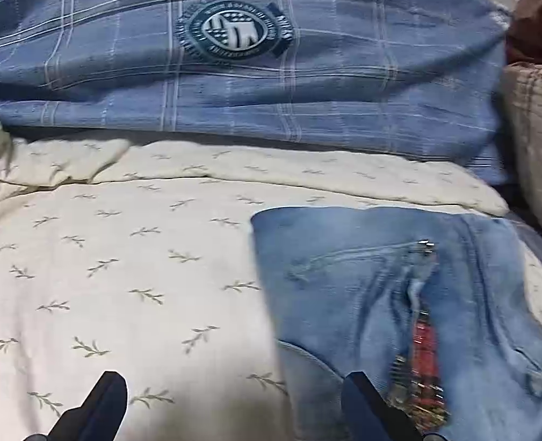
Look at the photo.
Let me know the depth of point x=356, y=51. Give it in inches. approx. 17.9 inches
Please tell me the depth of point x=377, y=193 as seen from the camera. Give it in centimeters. approx. 39.4 centimeters
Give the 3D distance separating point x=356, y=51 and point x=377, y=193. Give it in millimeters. approx. 237 millimeters
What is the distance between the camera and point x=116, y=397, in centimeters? approx. 8.5 centimeters
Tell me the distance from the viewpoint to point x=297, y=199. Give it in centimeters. approx. 35.5 centimeters
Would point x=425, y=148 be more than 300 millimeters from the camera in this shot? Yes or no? yes
